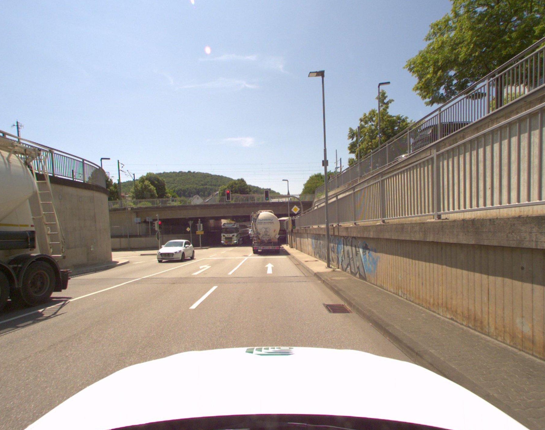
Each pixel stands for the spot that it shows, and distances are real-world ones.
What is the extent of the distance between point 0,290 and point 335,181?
25762mm

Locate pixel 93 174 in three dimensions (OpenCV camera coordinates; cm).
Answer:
(-1055, -230, 1723)

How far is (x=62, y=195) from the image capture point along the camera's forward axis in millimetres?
7854

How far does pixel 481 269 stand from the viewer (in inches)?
154

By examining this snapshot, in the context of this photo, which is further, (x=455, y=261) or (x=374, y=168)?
(x=374, y=168)

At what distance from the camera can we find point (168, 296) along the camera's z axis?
25.5 ft

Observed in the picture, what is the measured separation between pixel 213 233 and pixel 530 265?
5699 centimetres

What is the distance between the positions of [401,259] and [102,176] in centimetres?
1947

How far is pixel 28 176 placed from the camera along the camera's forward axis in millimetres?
6806

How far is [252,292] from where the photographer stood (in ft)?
26.9

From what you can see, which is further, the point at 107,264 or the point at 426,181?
the point at 107,264

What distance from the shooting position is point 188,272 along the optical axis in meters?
13.4

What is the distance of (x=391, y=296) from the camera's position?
6422 millimetres

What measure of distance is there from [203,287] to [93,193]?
11589 millimetres

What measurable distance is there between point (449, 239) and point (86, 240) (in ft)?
55.8

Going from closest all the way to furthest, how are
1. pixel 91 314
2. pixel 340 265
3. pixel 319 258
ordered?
pixel 91 314, pixel 340 265, pixel 319 258

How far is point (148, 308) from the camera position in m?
6.32

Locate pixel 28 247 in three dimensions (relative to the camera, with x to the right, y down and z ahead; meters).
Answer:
(-5.65, 0.74, 6.62)

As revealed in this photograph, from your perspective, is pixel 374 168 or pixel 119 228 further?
pixel 119 228

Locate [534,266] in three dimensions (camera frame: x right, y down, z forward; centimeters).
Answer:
(278, 55, 316)

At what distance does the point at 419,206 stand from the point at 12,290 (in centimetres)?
864

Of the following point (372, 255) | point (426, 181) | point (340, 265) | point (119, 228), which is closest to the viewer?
point (426, 181)

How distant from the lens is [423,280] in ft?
17.6
